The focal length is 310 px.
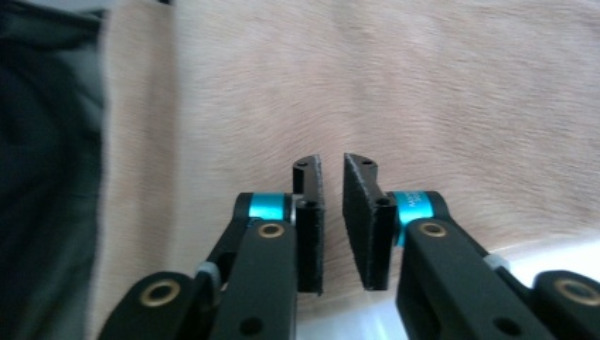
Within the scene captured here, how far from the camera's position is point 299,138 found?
0.164 metres

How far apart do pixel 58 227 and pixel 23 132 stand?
6.9cm

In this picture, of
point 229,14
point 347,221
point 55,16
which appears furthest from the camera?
point 55,16

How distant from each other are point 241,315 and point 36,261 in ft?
0.702

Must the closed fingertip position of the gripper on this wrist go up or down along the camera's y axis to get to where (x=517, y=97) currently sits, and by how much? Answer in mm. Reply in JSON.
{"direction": "up", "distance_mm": 47}

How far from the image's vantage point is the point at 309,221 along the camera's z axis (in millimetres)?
78

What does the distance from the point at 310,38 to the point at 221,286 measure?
0.177m

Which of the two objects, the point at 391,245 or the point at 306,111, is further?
the point at 306,111

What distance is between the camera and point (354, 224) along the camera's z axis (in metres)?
0.093

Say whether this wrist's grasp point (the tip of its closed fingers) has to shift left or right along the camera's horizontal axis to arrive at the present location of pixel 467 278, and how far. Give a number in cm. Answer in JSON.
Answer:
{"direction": "right", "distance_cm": 2.0}

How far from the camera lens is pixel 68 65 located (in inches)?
11.44

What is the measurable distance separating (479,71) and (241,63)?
144mm

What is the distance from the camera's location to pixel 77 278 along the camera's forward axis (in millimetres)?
199

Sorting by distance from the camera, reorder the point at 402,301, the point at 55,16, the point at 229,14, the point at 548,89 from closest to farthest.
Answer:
the point at 402,301 < the point at 548,89 < the point at 229,14 < the point at 55,16

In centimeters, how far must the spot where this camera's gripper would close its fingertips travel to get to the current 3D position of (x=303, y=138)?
5.7

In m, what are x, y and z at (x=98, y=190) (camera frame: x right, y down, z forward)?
(-0.156, 0.016, 0.237)

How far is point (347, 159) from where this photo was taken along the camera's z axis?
0.348ft

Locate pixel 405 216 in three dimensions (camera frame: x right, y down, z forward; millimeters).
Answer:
(27, 12, 77)

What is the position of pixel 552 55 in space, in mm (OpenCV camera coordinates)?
(154, -69, 186)

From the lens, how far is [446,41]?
0.195 m

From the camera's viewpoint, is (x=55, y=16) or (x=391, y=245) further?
(x=55, y=16)

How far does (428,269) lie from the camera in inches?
2.24

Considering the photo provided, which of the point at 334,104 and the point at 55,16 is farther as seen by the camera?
the point at 55,16

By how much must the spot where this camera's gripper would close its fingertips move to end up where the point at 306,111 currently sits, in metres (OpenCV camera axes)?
(-0.005, -0.039, 0.060)

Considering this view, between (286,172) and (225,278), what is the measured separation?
9.0 cm

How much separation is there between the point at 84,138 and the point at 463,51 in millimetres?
287

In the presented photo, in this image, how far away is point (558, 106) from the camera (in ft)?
0.543
